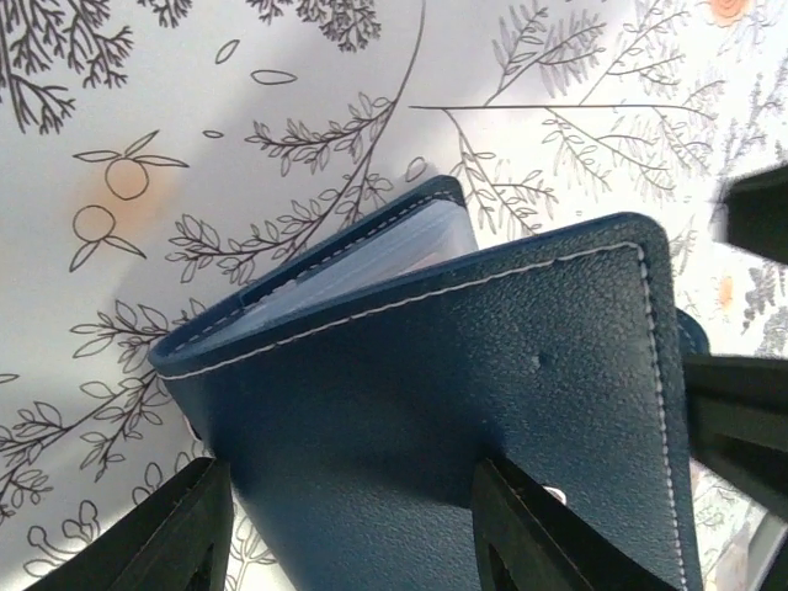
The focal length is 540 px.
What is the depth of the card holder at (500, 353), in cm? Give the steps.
Real size ≈ 8.8 cm
Edge pixels: (165, 383), (681, 383)
Apparent size = 681 − 165 = 516 px
Distance = focal length × real size / apparent size = 540 × 8.8 / 516 = 9.2 cm
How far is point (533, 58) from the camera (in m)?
0.138
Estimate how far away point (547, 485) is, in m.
0.097
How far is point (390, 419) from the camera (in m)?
0.087
